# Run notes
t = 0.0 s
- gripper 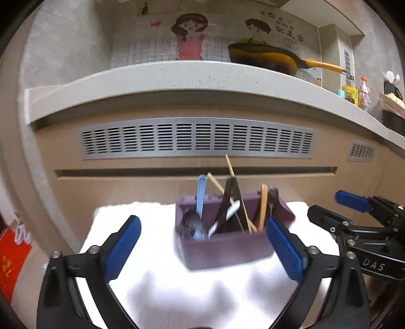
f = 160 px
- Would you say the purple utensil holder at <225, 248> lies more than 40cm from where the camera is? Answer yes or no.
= No
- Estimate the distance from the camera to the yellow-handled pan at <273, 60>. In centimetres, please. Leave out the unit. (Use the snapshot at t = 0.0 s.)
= 38.8
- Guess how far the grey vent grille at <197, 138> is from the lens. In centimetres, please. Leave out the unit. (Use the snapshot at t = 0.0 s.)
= 30.5
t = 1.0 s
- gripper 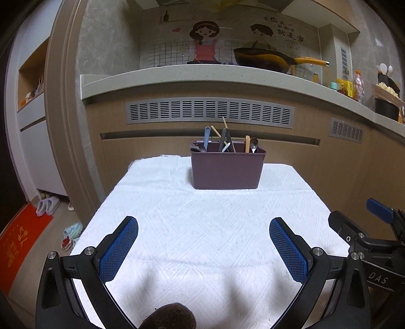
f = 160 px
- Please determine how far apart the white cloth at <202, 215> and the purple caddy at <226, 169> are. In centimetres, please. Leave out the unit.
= 12.8
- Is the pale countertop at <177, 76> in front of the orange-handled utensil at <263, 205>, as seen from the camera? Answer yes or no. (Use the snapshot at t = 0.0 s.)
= Yes
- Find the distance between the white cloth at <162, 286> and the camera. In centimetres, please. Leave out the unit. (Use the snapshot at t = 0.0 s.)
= 20.2
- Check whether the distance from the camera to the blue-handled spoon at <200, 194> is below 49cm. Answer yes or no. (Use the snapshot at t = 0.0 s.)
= Yes
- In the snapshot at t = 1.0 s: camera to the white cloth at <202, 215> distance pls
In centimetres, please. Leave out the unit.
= 32.2
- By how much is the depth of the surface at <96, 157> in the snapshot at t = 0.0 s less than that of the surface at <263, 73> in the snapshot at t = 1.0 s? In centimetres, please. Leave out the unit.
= 8.3
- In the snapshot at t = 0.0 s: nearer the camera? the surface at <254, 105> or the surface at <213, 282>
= surface at <213, 282>
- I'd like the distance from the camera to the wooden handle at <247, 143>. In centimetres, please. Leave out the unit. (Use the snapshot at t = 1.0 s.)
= 41.7
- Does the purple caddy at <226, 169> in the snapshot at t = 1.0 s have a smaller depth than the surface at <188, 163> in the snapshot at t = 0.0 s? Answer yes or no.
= No
